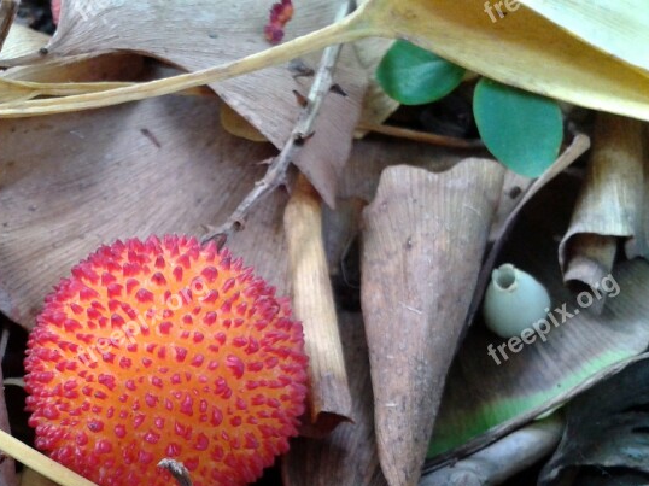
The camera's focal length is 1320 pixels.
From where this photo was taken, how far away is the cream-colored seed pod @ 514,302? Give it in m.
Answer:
Around 0.110 metres.
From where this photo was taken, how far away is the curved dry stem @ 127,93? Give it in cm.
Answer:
Around 10.6 centimetres.
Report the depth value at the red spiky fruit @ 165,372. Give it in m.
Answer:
Around 0.098 metres.
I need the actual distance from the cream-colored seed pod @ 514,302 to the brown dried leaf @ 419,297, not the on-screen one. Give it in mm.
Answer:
Around 9 millimetres.
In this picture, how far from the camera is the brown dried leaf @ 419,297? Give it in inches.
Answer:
Around 4.2 inches.
